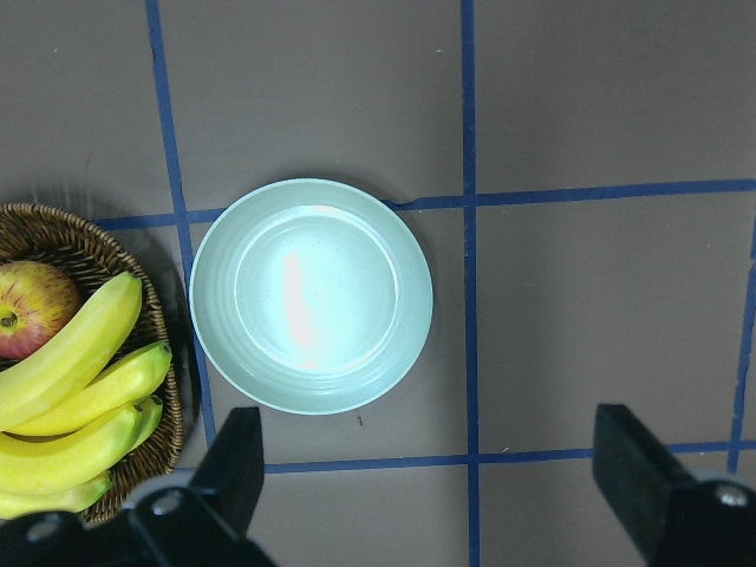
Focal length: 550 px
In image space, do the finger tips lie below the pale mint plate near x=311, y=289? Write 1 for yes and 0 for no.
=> 1
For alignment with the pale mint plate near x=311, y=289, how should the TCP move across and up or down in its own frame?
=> left: 83 millimeters / down: 33 millimeters
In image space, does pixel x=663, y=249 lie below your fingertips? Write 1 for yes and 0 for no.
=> 0
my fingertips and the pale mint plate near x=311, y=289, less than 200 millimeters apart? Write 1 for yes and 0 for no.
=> 0
